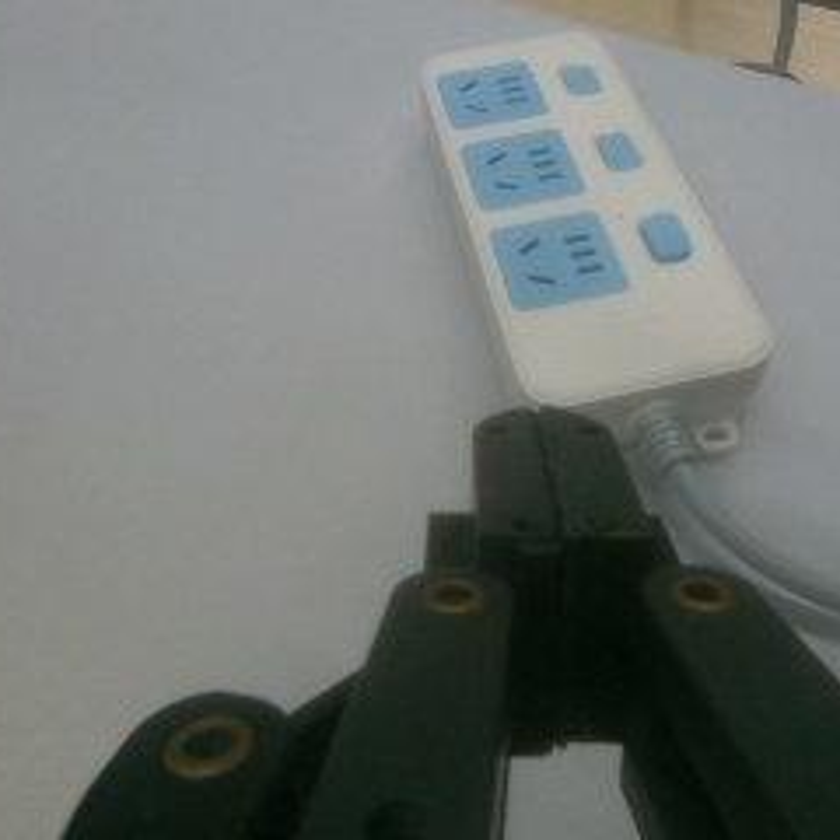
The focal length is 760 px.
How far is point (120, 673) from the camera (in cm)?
19.2
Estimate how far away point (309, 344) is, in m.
0.248
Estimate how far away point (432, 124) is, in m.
0.266
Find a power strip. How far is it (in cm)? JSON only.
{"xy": [624, 320], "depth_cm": 20.8}
